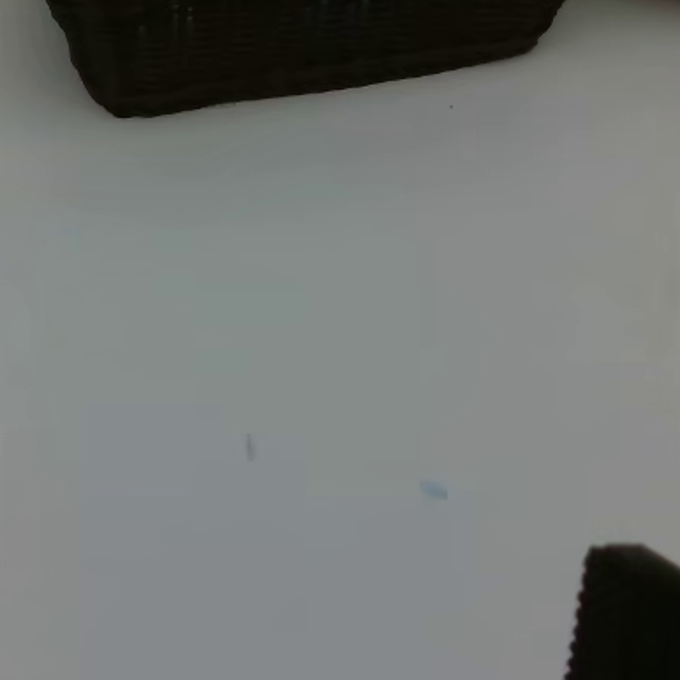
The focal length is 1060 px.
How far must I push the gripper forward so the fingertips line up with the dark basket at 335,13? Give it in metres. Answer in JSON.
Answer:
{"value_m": 0.376}
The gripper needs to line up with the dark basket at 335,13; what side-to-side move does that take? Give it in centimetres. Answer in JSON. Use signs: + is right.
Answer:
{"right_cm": 5.6}
